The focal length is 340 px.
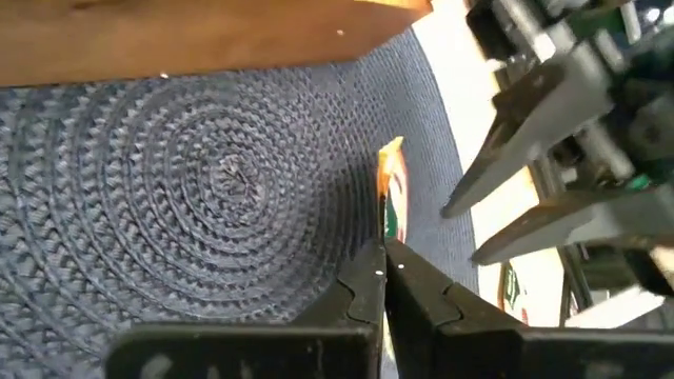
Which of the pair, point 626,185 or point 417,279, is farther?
point 626,185

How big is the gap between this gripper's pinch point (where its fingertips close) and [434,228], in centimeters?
11.2

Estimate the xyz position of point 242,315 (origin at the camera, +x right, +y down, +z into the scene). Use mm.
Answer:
(-31, 39, 108)

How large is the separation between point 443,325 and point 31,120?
0.10m

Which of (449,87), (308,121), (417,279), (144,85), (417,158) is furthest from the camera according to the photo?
(449,87)

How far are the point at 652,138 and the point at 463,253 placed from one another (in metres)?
0.12

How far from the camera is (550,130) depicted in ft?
0.50

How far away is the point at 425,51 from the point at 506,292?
0.673ft

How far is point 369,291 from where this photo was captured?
0.224 feet

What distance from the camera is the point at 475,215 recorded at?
0.27 m

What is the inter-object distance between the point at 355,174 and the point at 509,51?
0.11m

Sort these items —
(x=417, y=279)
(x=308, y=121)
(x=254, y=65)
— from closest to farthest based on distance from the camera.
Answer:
(x=417, y=279)
(x=254, y=65)
(x=308, y=121)

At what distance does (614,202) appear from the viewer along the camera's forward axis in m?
0.15

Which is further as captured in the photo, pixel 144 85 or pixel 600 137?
pixel 600 137

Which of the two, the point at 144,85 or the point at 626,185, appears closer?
the point at 144,85

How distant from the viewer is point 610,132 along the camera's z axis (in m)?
0.16

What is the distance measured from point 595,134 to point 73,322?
8.13 inches

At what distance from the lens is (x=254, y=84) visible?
12.9cm

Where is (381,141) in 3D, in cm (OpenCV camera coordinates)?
(2.3, -2.8, 18.7)

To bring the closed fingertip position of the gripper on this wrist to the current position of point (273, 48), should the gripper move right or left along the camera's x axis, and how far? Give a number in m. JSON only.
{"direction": "left", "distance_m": 0.033}

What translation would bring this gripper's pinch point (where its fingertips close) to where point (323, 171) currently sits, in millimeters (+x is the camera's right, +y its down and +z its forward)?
(-17, -28, 39)

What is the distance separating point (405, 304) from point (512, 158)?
11.4 cm

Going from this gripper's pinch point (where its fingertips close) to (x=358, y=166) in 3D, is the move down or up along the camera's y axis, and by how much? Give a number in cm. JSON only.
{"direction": "up", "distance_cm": 3.2}

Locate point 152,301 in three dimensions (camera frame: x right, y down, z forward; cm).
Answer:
(-5.0, 2.9, 9.0)

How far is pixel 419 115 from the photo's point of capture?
0.23m

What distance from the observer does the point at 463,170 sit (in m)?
0.27

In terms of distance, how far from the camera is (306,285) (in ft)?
0.42
